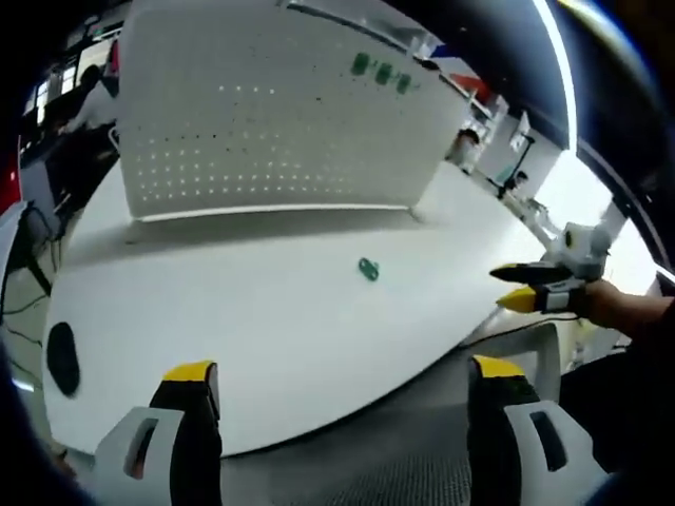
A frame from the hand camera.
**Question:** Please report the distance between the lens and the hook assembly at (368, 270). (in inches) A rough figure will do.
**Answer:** 15 in.

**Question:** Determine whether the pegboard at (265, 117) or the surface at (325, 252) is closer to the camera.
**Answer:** The pegboard at (265, 117).

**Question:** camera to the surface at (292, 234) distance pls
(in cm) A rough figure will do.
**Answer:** 40 cm.

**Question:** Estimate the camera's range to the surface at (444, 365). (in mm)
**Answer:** 303 mm.

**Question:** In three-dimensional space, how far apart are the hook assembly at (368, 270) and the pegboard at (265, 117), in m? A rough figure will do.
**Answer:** 0.30 m.

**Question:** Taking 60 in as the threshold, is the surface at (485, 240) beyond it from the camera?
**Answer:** No.

